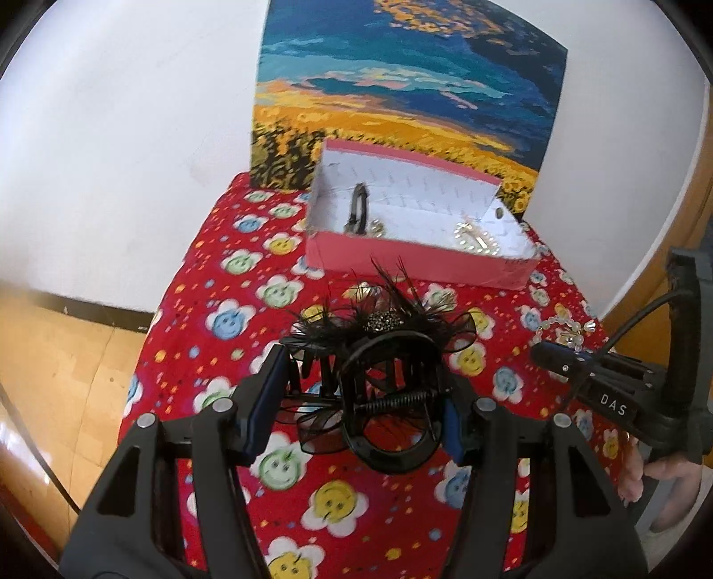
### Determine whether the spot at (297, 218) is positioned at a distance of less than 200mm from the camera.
no

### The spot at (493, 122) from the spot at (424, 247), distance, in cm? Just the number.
28.2

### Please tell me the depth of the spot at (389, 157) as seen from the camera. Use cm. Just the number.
33.8

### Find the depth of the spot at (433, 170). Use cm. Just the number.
35.1

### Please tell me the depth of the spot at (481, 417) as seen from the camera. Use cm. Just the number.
6.6

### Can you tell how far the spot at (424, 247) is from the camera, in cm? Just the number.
24.6

